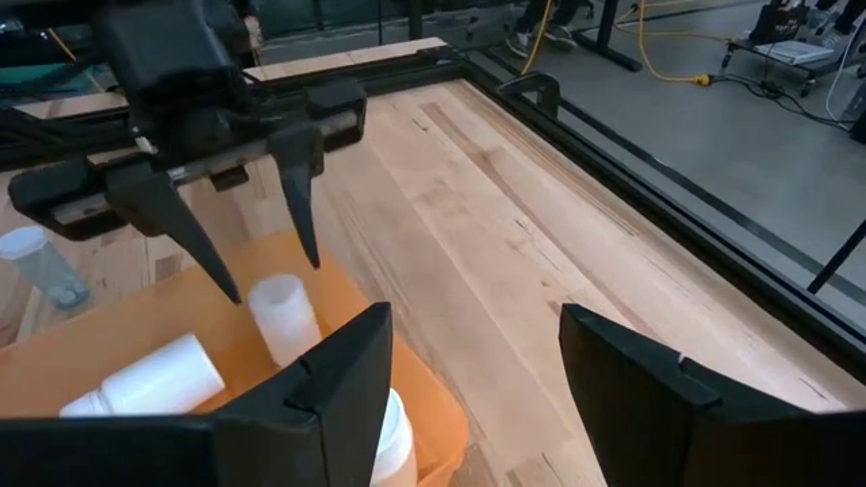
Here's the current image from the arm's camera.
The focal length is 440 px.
lateral delta fingertips to the bottle located at 395,467
1.2 in to the left
lateral delta fingertips to the white cap located at 25,238
11.6 in to the left
How much does the wrist need to advance for the fingertips to be even with the white cap located at 25,238?
7.2 in
Along the approach direction, how far is the bottle located at 395,467 past the fingertips?
1.7 in
